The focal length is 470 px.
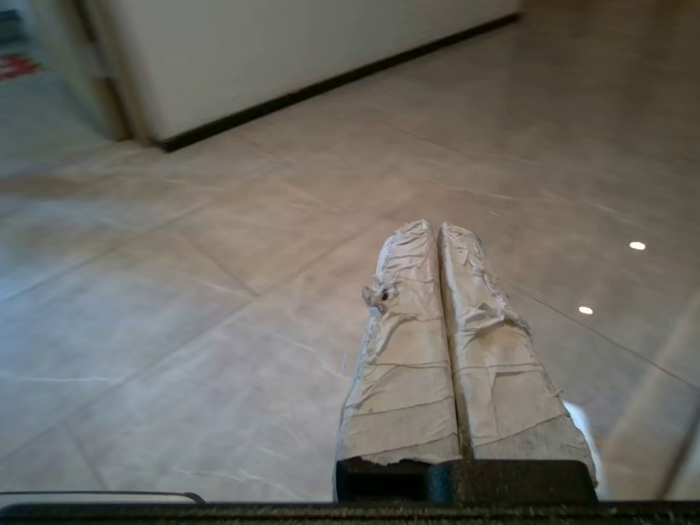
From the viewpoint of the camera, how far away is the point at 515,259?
3.688 ft

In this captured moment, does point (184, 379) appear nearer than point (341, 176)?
Yes

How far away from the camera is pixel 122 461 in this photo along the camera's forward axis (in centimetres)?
81.2

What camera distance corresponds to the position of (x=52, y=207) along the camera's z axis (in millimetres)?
1414

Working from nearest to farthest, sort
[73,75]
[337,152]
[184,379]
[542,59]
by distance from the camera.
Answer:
[184,379], [337,152], [73,75], [542,59]

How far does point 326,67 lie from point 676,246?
1427 millimetres

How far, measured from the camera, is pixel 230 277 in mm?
1137

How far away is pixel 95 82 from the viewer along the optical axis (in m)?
1.561

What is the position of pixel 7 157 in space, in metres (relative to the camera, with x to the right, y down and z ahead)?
(-1.131, -0.348, 1.664)

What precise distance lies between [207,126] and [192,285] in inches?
30.62

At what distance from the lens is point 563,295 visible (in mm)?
1021

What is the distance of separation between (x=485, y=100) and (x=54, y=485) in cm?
175.3

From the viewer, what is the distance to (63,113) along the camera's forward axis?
6.370 ft

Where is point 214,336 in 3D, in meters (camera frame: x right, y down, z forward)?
(-0.278, 0.153, 1.003)

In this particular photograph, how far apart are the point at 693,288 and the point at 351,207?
2.867 ft

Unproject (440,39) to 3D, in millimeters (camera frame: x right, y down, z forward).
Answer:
(447, -1107, 2294)

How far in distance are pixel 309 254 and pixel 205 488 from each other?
1.904 ft

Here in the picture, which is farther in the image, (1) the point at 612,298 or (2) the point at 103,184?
(2) the point at 103,184

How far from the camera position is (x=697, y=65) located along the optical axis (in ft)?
6.717

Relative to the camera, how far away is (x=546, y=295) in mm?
1024

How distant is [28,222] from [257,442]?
0.995 metres

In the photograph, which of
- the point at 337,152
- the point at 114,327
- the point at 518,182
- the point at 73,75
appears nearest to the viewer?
the point at 114,327

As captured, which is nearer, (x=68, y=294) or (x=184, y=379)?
(x=184, y=379)
